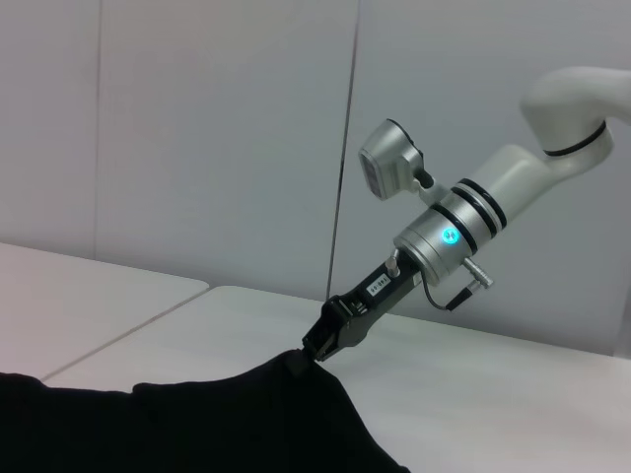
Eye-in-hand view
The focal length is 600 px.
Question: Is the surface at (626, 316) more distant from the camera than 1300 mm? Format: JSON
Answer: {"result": false}

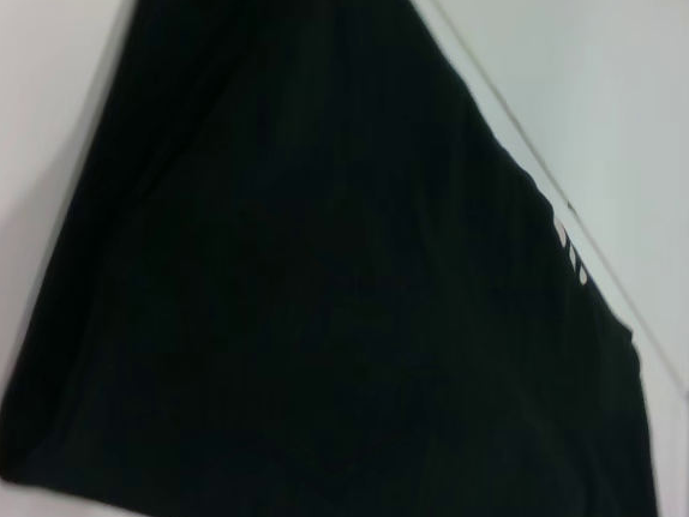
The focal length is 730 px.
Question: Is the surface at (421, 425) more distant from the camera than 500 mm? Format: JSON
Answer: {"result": false}

